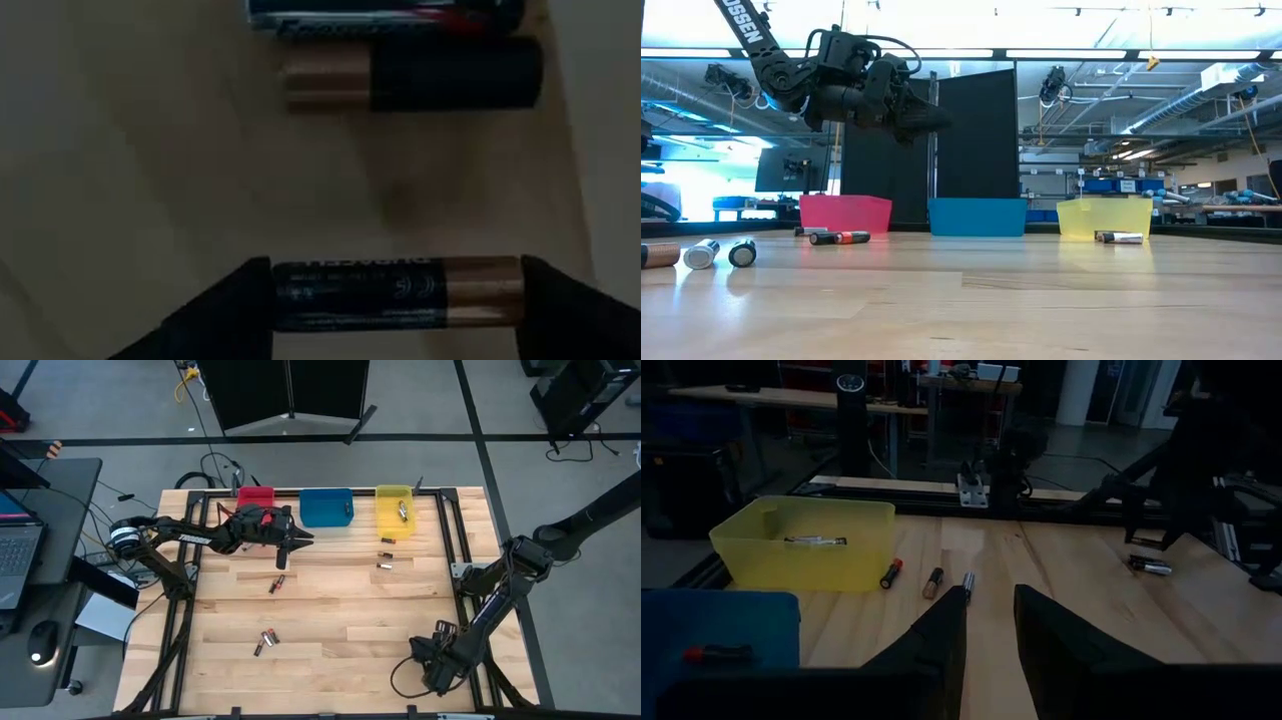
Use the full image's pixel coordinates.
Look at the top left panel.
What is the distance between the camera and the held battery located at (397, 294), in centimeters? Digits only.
8.9
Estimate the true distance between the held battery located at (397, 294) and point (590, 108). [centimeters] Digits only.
5.8
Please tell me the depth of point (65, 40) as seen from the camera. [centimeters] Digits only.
10.7
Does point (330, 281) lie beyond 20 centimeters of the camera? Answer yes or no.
No.
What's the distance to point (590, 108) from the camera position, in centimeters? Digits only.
10.7
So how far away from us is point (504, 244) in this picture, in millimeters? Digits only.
119
